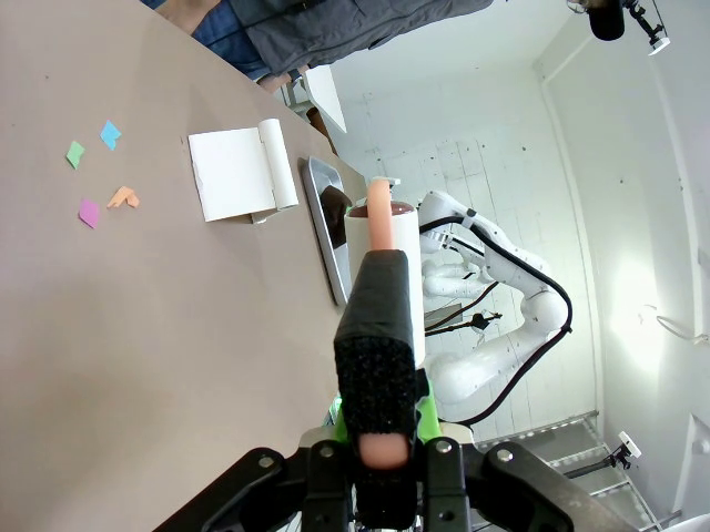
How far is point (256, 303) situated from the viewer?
1.651 feet

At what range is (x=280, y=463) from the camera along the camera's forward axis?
91 mm

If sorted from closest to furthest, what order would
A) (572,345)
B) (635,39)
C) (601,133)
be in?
(635,39) < (601,133) < (572,345)

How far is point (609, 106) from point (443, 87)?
5.778 ft

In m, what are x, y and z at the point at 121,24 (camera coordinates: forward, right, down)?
(0.301, -0.234, -0.248)

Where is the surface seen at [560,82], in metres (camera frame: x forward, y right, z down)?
(3.074, 1.880, -1.734)

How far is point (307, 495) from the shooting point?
8.3cm

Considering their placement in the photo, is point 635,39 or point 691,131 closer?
point 691,131

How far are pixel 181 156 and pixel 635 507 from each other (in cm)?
361.0

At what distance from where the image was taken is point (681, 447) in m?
1.973

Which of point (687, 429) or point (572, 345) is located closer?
point (687, 429)

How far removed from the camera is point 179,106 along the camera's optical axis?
402 mm

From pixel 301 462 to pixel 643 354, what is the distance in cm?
345.1

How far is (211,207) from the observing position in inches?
16.51

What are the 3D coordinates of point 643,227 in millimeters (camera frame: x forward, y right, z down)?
(2361, 2069, -318)

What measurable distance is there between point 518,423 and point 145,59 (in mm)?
4550

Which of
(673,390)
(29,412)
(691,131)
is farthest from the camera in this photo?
(673,390)

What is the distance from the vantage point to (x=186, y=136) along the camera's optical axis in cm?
41.0

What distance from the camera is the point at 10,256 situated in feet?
0.578

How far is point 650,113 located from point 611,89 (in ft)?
1.597

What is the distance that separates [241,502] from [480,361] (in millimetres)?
994

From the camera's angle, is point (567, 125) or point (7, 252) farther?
point (567, 125)

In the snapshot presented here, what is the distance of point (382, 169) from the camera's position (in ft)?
12.987
